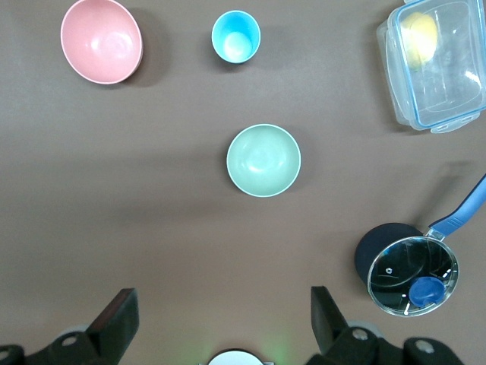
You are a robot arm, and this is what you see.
Estimate the green bowl at (263, 153)'s real width, not how big it looks in the image. Report lengths in cm.
13.6 centimeters
What is the distance between the green bowl at (263, 153) and the blue bowl at (235, 36), measured point to point (cm)?
21.7 centimeters
